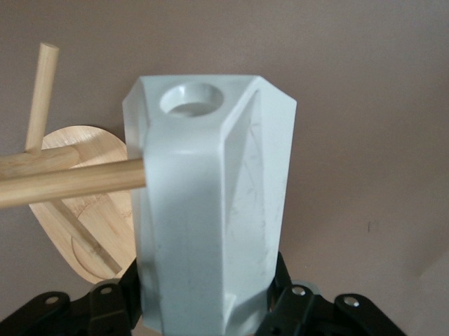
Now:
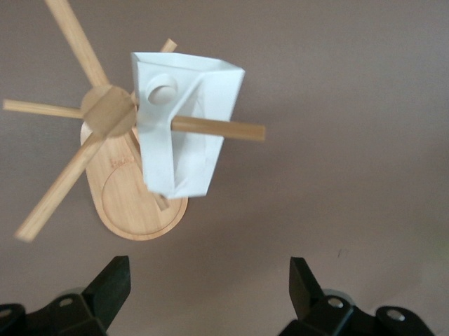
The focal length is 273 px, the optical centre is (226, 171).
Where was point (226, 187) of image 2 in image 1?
hidden
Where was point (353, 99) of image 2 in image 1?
[337, 47]
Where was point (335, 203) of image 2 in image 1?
[349, 173]
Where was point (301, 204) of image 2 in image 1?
[309, 186]
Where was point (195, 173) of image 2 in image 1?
moved
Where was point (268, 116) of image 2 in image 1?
hidden
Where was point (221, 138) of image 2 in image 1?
moved
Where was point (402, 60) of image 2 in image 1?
out of view
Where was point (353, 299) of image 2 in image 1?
[397, 270]
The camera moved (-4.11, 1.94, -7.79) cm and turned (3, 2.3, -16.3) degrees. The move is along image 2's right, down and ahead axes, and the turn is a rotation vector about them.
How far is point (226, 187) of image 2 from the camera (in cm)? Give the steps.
In image 1: hidden, so can't triangulate
Estimated depth ≈ 46.9 cm
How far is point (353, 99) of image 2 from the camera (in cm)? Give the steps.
In image 1: (337, 47)
Lens distortion: small
Without the rotation = (337, 47) rotated by (-3, -2.3, 16.3) degrees = (350, 99)
Disparity in x = 350 − 353 = -3 px, too small to triangulate
Estimated depth ≈ 52.7 cm
